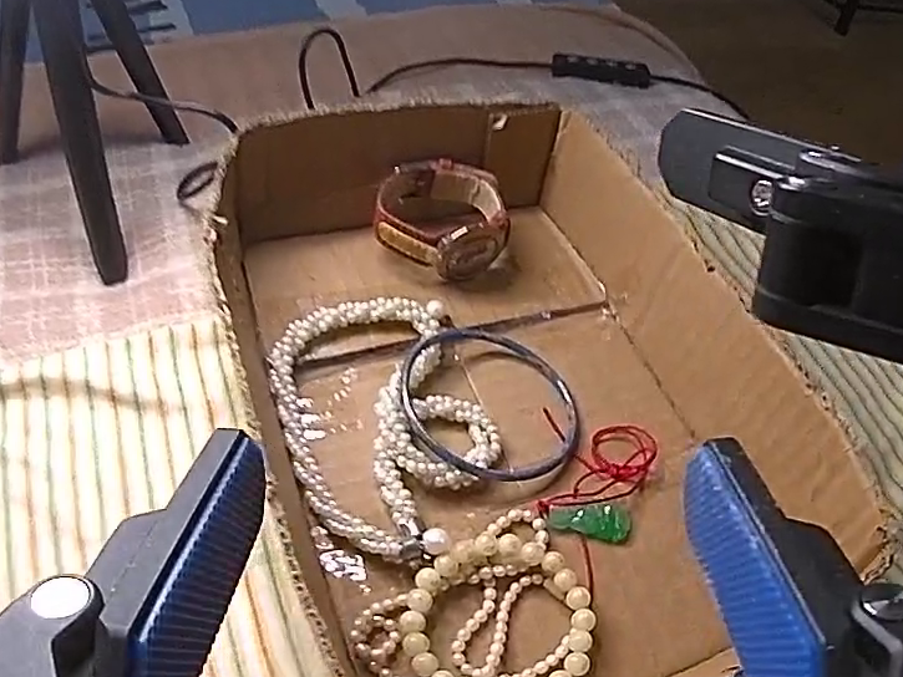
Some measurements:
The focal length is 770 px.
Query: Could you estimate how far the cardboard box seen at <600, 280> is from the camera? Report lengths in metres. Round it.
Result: 0.35 m
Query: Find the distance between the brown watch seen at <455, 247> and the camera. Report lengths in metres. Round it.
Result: 0.33 m
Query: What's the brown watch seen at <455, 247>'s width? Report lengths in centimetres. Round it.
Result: 6 cm
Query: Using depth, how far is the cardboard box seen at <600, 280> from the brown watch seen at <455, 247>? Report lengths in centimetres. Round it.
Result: 7 cm
